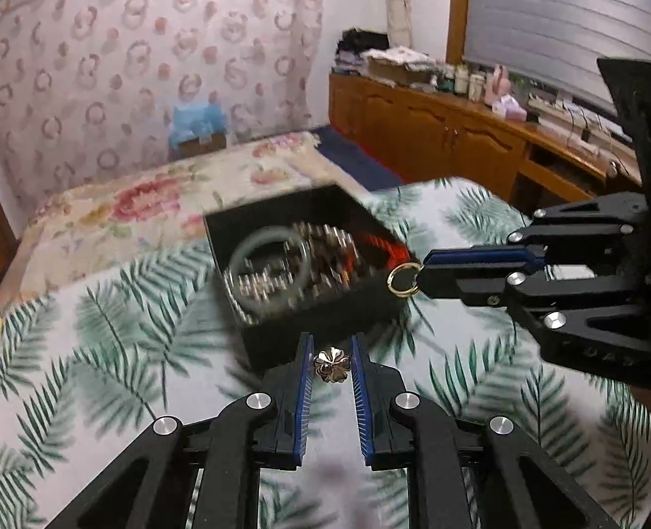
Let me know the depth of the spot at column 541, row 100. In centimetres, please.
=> 114.3 cm
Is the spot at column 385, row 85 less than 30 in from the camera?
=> no
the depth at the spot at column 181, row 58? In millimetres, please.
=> 1421 mm
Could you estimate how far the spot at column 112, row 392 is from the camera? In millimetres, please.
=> 174 mm
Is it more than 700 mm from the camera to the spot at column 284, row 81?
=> yes
